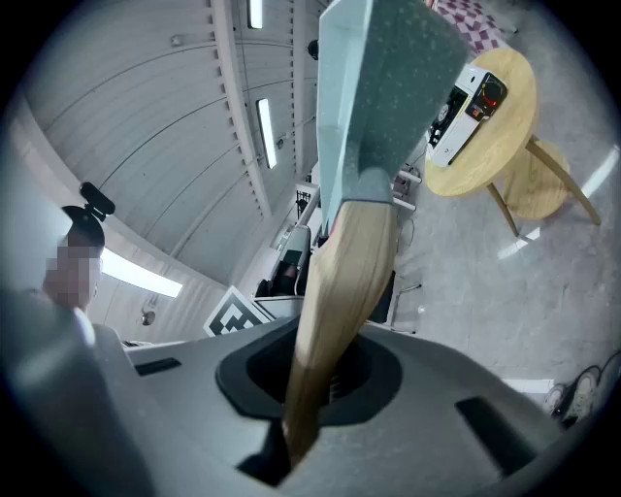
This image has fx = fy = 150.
Q1. whats closer to the camera the spot at (285, 111) or the spot at (412, 323)
Answer in a sentence.
A1. In this photo, of the spot at (285, 111) and the spot at (412, 323), the one closer to the camera is the spot at (412, 323).

Q2. what is distance between the spot at (238, 265) and the spot at (285, 111)
(in m) Answer in a sentence.
A2. The spot at (238, 265) and the spot at (285, 111) sit about 3.72 m from each other.

Q3. please estimate depth for the spot at (238, 152)
(in m) Answer in a sentence.
A3. Judging by eye, the spot at (238, 152) is 2.05 m from the camera.

Q4. What's the z-distance of the spot at (253, 285) from the camera, in m? Answer in a sentence.
A4. Looking through the camera, the spot at (253, 285) is about 3.35 m away.

Q5. Guess how far the spot at (409, 319) is from the lens. (in m) Answer in a sentence.
A5. The distance from the camera to the spot at (409, 319) comes out to 1.27 m.

Q6. The spot at (238, 265) — depth, in m? Answer in a sentence.
A6. The spot at (238, 265) lies at roughly 3.18 m from the camera.

